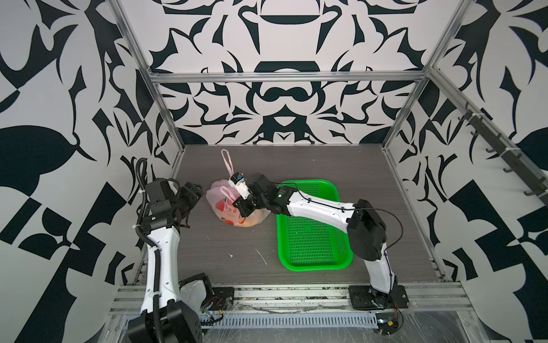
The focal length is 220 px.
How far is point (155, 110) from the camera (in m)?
1.043
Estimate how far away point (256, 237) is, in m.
0.893
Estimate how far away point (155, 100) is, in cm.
102.8
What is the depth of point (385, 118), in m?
1.158
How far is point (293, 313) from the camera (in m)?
0.726
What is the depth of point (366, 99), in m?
1.080
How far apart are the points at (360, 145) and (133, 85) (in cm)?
118.0
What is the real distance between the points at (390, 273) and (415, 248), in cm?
34.6
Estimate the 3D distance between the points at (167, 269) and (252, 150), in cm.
88.6
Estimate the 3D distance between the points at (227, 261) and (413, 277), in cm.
70.4
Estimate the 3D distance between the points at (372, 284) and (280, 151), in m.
0.783
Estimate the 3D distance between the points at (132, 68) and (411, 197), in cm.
139.6
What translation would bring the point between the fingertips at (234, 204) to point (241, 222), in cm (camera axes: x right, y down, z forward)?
1.9, 8.4, 6.2
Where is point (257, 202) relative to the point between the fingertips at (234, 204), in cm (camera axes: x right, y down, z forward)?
10.0, -2.5, -11.7
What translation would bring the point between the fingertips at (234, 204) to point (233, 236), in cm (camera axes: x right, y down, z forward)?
-1.6, 14.6, 6.8
